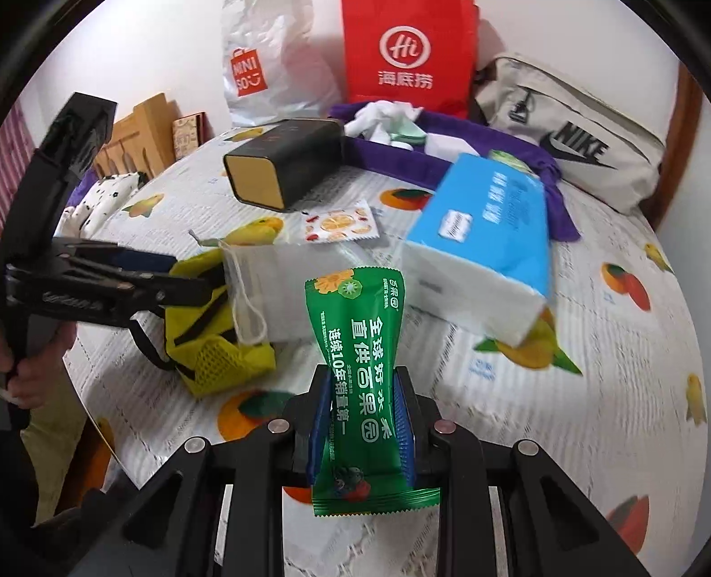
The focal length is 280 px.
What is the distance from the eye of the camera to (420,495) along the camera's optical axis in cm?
8.4

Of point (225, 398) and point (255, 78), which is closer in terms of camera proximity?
point (225, 398)

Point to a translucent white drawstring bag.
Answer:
[284, 290]

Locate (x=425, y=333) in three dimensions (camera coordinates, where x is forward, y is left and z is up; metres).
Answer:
(0.170, -0.044, -0.028)

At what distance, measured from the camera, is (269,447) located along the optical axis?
0.214 ft

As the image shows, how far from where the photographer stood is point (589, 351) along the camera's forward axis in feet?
0.494

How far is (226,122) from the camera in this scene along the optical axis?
2.257 feet

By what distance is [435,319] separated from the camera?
17.7 centimetres

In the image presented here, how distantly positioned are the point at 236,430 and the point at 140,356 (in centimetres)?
10.9

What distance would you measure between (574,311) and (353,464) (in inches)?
8.10

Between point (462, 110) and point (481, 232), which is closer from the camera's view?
point (481, 232)

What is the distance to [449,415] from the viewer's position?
13.6 cm

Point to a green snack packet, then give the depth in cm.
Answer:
(356,357), 12.1 cm

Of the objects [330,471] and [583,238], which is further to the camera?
[583,238]

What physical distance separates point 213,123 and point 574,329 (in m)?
1.013

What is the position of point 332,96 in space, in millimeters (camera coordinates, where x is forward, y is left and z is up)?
(447, 46, 378)

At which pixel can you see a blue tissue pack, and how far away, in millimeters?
(486, 240), 143 millimeters

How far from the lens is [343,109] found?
0.398 metres

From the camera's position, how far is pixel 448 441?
67mm

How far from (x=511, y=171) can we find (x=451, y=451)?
0.751 ft
